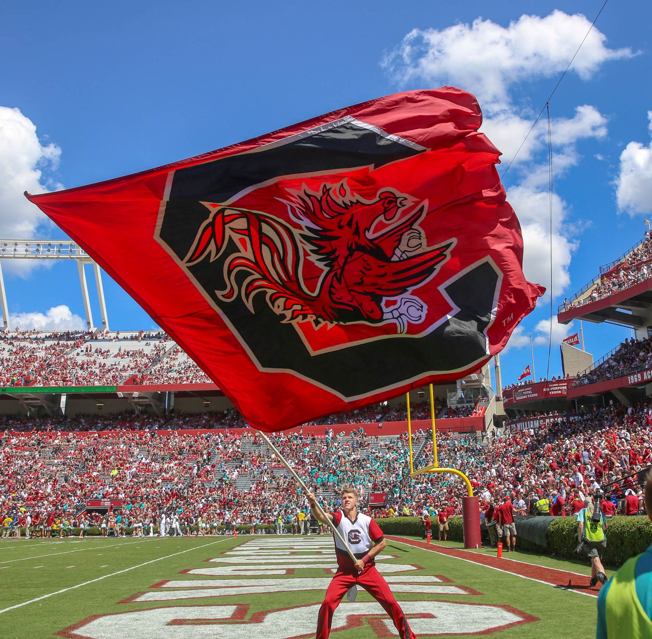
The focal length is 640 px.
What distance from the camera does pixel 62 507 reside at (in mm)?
38875

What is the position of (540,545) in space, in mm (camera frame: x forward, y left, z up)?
(17406, -5827, -6127)

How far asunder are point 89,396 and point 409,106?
54.9 metres

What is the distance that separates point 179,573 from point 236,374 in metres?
9.01

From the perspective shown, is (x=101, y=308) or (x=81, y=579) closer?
(x=81, y=579)

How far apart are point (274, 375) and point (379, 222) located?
196cm

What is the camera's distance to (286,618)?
8.04 metres

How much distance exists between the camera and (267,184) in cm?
637

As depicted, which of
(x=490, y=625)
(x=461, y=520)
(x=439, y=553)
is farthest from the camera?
(x=461, y=520)

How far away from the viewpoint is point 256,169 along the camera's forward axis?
629 centimetres

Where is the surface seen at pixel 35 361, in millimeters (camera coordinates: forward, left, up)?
(57562, 26075, -3749)

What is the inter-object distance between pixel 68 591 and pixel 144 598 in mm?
2091

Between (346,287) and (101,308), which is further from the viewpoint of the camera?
(101,308)

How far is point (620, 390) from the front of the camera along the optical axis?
110ft

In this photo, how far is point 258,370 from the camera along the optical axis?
6.75 metres

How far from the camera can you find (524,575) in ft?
41.2

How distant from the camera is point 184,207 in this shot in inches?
244

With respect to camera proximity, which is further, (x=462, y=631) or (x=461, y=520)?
(x=461, y=520)

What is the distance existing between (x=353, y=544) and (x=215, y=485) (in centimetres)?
3611

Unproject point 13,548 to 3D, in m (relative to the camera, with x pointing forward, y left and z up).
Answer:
(24.81, 12.09, -8.88)

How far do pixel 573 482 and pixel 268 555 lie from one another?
10.7m

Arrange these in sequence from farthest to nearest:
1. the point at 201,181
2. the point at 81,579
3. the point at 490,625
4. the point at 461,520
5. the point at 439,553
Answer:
the point at 461,520
the point at 439,553
the point at 81,579
the point at 490,625
the point at 201,181

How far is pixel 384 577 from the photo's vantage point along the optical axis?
12.3 m
